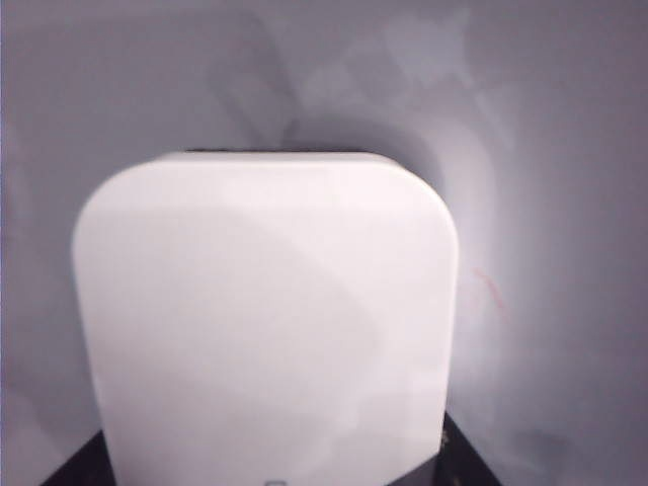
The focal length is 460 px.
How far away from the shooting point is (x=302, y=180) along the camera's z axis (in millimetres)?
67

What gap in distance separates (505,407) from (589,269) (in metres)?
0.052

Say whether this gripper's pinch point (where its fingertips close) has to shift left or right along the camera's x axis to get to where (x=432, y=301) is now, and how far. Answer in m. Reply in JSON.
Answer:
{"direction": "right", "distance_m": 0.025}

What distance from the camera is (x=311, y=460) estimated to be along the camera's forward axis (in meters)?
0.080

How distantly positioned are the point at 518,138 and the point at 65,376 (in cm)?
16.5

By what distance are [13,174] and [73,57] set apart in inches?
1.57

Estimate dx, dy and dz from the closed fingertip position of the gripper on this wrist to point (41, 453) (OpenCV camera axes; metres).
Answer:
(-0.094, 0.038, 0.068)

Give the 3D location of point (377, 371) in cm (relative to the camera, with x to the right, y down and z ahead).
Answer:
(0.8, 2.1, 7.6)

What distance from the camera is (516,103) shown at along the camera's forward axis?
0.129 metres

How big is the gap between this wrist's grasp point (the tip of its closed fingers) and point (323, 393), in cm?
2.4

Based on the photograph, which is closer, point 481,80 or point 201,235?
point 201,235

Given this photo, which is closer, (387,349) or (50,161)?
(387,349)

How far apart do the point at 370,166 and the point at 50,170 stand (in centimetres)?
11.5

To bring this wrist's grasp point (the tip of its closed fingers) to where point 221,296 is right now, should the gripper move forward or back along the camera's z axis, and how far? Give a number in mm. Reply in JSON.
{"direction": "back", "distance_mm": 25}

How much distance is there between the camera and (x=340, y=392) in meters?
0.077

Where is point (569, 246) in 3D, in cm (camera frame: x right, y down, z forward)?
(7.2, 0.1, 13.8)

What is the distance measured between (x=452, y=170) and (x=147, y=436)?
0.333ft

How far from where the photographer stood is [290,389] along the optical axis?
76 millimetres

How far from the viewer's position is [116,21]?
12.6 centimetres

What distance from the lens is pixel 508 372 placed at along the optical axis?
14.8 cm

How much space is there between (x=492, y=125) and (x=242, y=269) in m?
0.092

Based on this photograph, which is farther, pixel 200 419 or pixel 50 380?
pixel 50 380

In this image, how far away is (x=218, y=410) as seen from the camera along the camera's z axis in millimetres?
76

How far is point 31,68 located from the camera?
0.425ft

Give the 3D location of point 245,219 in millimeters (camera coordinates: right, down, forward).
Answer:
(-12, -3, 68)
